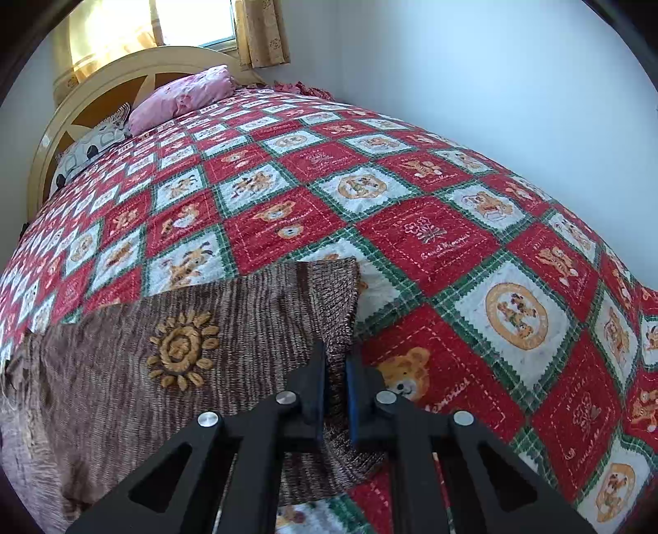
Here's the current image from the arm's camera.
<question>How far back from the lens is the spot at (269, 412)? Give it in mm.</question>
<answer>About 69 mm</answer>
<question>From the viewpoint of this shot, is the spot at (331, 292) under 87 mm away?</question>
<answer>No</answer>
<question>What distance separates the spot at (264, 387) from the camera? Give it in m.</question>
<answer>About 0.117 m</answer>
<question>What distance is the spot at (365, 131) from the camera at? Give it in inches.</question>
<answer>About 14.8 in</answer>
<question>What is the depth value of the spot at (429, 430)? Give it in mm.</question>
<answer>About 64 mm</answer>
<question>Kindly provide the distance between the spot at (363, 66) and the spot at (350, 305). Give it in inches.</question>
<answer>About 69.5 in</answer>
